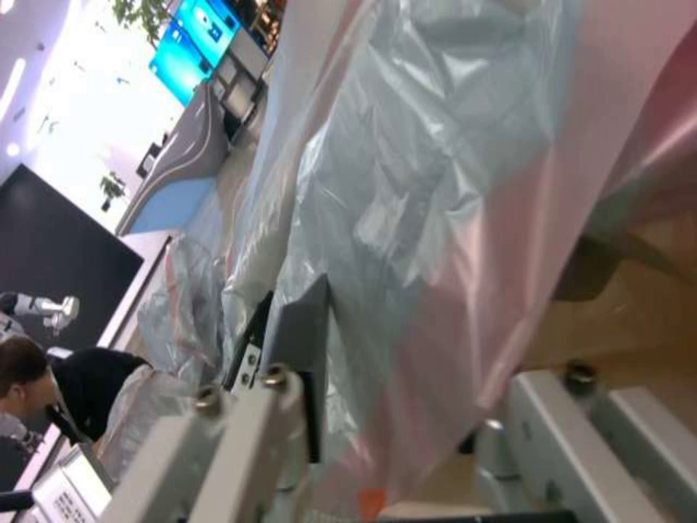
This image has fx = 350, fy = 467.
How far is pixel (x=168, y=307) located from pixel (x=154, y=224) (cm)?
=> about 547.4 cm
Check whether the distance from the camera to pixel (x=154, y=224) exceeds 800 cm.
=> no
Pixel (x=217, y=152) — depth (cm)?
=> about 610.2 cm
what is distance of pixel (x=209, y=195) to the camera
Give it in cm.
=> about 608.5 cm
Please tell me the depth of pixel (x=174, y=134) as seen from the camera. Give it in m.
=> about 5.772 m
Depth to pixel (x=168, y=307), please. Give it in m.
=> about 1.041 m
